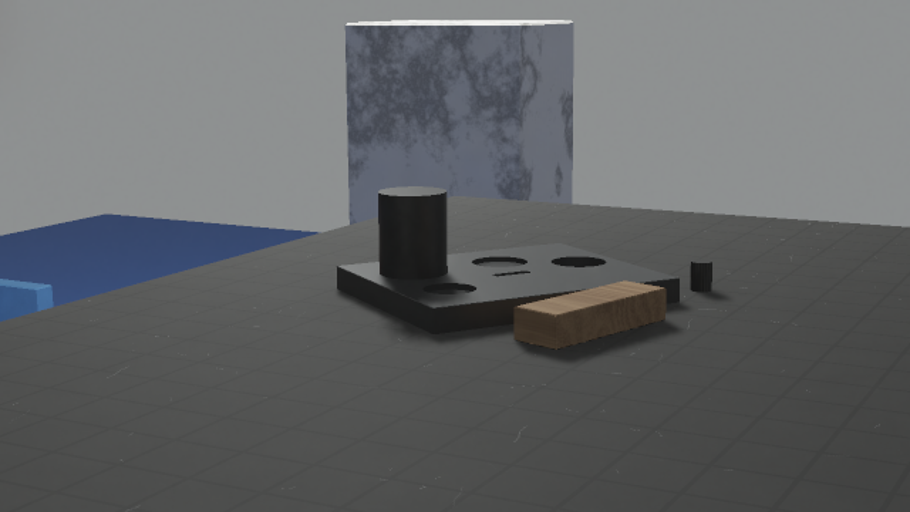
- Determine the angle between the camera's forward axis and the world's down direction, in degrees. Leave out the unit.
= 79
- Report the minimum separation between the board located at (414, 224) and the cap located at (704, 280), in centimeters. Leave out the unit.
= 3
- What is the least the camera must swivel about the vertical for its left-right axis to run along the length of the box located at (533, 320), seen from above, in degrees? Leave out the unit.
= 44
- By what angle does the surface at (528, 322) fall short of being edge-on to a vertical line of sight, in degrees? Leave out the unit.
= 0
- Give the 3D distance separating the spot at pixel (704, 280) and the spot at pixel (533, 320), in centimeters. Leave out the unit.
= 21
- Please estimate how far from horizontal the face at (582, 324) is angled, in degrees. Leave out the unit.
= 90
